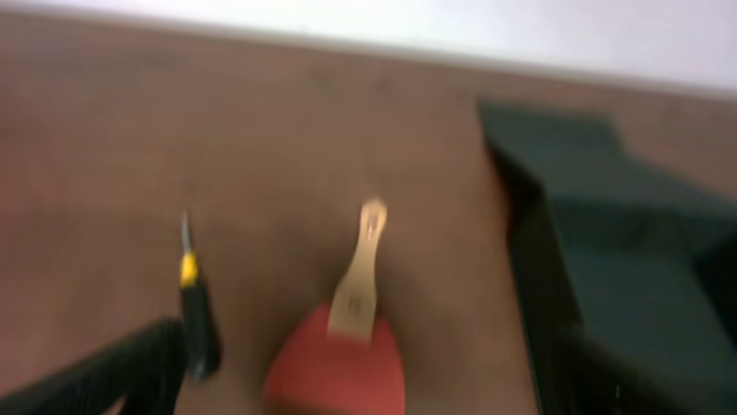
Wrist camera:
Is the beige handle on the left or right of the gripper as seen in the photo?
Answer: Left.
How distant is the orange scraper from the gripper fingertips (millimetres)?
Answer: Around 189 mm.
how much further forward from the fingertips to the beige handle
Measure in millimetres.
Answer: Around 164 mm.
